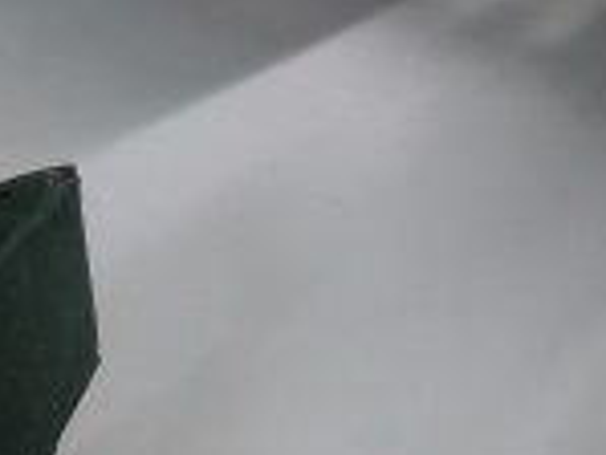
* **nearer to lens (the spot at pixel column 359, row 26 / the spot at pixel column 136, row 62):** The spot at pixel column 136, row 62
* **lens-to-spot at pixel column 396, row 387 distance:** 7.0 inches
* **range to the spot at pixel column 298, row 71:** 8.3 inches
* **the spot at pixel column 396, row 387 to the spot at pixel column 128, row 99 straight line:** 3.2 inches
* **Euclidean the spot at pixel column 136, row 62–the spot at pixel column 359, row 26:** 2.5 inches
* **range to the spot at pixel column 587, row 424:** 7.5 inches
